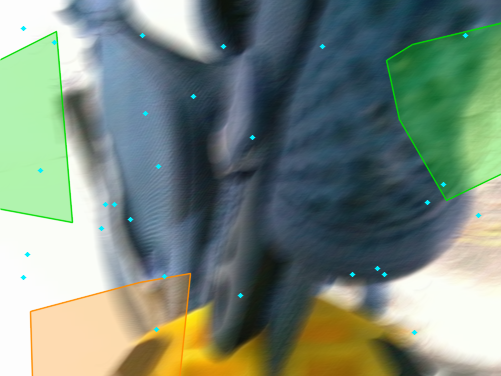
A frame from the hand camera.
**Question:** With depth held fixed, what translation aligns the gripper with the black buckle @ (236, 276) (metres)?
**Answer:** Left 0.007m; up 0.031m.

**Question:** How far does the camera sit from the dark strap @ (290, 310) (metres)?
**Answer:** Approximately 0.055m.

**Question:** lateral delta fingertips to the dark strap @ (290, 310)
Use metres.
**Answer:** Right 0.003m.

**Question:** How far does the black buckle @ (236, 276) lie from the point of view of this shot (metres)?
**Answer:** Approximately 0.058m.

